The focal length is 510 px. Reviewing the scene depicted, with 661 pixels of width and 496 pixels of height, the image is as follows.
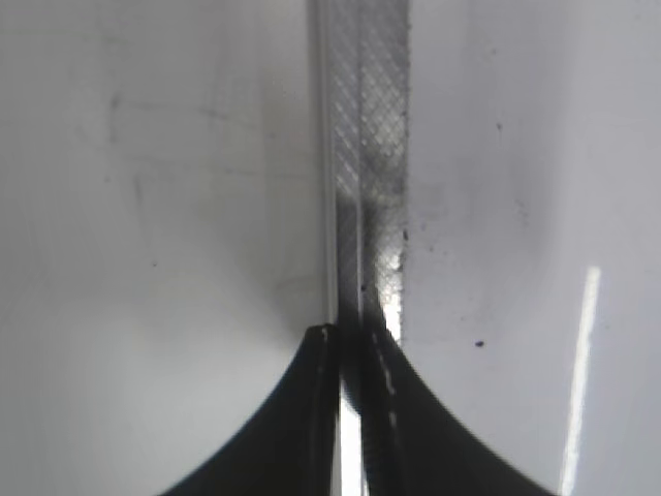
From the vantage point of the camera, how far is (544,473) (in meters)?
0.146

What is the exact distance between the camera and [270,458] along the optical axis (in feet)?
0.227

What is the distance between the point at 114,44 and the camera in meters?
0.105

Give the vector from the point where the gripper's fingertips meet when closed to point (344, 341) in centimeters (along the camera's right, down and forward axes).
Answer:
(0.0, -1.1, -0.8)

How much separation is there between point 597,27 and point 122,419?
145 millimetres

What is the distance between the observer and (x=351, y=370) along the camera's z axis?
0.106 metres

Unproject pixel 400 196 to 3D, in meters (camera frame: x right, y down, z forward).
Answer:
(0.016, -0.008, 0.117)

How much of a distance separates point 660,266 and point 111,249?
0.444 ft

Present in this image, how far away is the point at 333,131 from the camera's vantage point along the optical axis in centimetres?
11.1

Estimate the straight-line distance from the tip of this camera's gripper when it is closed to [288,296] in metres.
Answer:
0.024

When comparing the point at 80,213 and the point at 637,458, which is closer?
the point at 80,213

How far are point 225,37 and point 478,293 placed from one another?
83mm

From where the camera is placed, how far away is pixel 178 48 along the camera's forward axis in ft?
0.350

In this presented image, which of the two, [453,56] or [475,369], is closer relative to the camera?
[453,56]

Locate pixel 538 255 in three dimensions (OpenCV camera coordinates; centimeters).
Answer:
(5.1, 0.6, 12.5)

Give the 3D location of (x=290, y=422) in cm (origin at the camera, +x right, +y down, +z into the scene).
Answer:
(-0.6, 3.0, 7.9)

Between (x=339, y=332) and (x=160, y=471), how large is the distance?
0.215ft

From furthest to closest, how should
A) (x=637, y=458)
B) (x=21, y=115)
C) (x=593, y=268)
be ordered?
(x=637, y=458) → (x=593, y=268) → (x=21, y=115)

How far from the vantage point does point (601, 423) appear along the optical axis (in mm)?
143

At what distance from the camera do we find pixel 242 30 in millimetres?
107

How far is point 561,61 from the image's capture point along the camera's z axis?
4.42 inches

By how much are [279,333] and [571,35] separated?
9.6cm

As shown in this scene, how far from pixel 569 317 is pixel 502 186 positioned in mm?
41

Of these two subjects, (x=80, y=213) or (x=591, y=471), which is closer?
(x=80, y=213)

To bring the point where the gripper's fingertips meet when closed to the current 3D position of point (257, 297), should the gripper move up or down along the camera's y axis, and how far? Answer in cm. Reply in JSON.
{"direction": "up", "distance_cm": 1.9}

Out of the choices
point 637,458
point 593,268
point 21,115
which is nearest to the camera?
point 21,115

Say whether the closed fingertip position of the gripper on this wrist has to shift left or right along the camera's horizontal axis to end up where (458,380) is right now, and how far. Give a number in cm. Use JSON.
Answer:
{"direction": "right", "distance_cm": 3.0}
